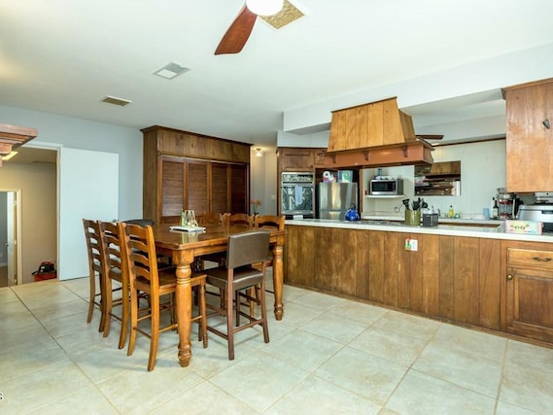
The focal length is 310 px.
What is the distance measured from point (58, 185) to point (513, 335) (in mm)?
5673

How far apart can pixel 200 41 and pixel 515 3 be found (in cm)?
224

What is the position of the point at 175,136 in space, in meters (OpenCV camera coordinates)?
(-1.84, -1.29, 5.53)

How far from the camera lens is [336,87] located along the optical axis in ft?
11.7

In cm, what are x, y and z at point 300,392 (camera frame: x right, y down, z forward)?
(15, 112, 185)

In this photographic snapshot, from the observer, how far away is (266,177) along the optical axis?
808 cm

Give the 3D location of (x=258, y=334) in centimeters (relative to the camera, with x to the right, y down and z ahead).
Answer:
(-16, 110, 263)

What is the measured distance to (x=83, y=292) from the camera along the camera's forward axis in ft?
12.8

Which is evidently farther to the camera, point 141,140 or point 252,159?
point 252,159

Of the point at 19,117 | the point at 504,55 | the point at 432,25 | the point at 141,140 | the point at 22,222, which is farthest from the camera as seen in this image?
the point at 22,222

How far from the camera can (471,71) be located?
9.70 ft

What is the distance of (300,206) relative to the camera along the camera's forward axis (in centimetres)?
581

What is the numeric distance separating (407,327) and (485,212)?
3532 mm

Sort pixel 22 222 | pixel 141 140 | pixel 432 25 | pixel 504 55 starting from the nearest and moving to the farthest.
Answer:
pixel 432 25, pixel 504 55, pixel 141 140, pixel 22 222

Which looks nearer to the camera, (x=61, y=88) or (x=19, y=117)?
(x=61, y=88)

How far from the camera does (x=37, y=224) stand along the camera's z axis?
730cm

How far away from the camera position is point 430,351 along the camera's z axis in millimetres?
2379

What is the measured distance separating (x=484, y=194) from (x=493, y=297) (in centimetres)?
324

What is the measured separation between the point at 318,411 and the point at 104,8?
2.84 meters

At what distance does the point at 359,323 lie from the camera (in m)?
2.91

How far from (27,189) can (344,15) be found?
794 centimetres

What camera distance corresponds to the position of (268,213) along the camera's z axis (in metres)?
7.99

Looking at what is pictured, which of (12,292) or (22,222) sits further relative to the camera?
(22,222)
